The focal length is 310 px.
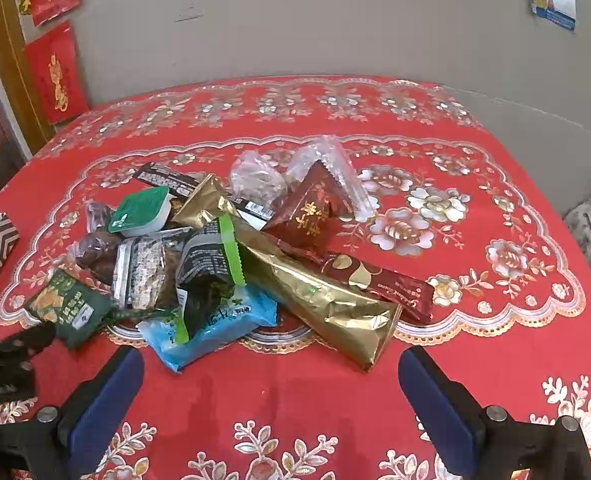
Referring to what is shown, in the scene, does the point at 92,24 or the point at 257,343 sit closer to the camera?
the point at 257,343

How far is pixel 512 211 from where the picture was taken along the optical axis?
270mm

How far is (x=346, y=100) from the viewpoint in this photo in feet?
1.557

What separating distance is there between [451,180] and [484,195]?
41mm

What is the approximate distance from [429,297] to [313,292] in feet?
0.290

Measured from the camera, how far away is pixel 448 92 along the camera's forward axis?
0.543m

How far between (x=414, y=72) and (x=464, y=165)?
384 mm

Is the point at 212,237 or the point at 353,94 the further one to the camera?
the point at 353,94

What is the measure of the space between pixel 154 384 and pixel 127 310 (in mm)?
53

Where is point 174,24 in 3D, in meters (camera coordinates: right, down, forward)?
(-0.243, -0.466, 0.506)

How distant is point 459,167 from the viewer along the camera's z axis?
12.87 inches

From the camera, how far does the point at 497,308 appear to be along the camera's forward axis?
0.638ft

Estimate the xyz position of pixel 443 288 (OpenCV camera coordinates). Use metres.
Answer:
(0.110, 0.034, 0.210)

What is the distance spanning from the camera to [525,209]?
27.4cm

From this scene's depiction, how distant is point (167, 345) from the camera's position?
0.162m

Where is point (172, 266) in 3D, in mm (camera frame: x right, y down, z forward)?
(-78, 17, 187)

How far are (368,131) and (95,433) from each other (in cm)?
41.1

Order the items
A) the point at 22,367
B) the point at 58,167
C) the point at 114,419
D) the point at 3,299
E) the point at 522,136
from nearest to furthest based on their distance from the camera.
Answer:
the point at 114,419, the point at 22,367, the point at 3,299, the point at 58,167, the point at 522,136

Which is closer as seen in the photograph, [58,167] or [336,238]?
[336,238]

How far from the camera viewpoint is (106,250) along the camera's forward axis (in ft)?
0.644

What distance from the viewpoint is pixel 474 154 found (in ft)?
1.155

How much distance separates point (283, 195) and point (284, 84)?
0.392m

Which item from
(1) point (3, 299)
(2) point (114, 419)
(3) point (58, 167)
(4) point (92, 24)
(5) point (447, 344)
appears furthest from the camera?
(4) point (92, 24)
